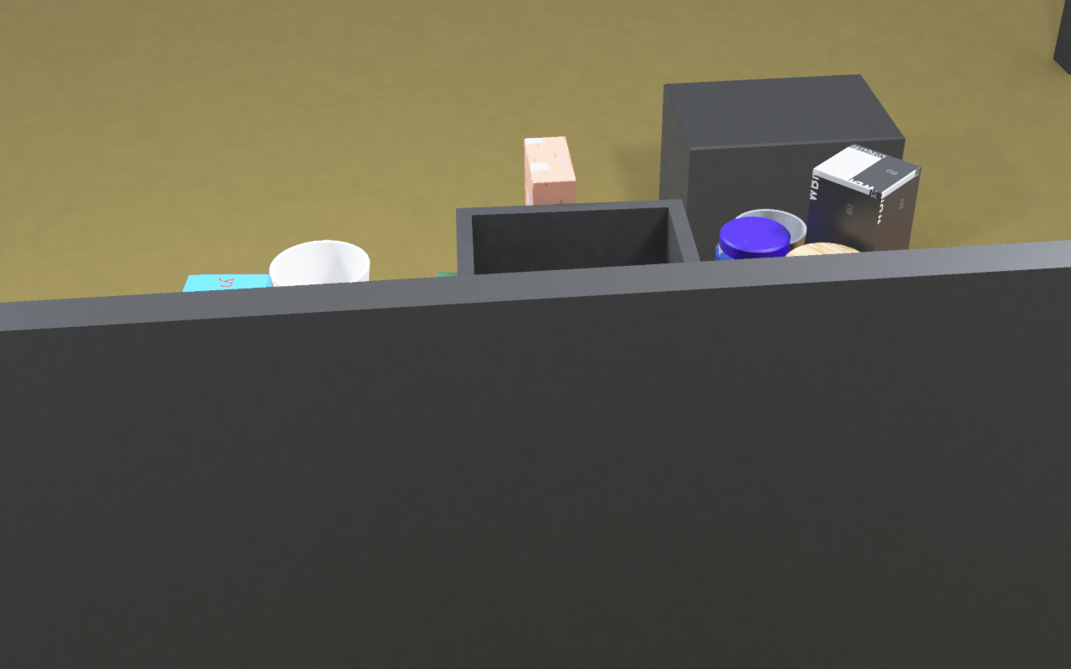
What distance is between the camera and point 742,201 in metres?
2.77

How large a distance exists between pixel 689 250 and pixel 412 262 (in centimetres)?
187.2

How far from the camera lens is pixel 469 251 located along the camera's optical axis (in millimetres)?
1165

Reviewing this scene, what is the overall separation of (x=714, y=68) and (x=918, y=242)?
1.00 m

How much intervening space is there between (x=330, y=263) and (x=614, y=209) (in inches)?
10.92

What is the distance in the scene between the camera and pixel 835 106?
284.2 cm

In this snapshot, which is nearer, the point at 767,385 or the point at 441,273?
the point at 767,385

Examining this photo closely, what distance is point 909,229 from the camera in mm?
1261

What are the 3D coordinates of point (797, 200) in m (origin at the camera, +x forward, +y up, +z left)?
(2.783, 0.268, -0.524)

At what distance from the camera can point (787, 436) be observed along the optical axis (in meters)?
0.58

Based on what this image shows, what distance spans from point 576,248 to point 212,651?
68.3 cm

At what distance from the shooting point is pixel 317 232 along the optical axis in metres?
3.10

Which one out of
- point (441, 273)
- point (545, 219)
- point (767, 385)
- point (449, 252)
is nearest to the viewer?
point (767, 385)

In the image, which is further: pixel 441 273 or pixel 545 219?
pixel 441 273

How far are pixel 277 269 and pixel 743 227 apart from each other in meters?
0.43

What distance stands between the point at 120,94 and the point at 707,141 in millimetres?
1775

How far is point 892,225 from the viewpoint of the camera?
1229mm

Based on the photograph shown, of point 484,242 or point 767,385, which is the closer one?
point 767,385

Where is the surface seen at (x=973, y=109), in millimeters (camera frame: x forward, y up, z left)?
(3577, 579, -1125)

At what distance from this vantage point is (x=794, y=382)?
563 millimetres

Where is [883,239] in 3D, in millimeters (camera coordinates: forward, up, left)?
(1228, 84, -307)

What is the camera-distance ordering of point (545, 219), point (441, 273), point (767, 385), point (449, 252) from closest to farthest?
point (767, 385)
point (545, 219)
point (441, 273)
point (449, 252)

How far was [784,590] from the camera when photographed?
630mm
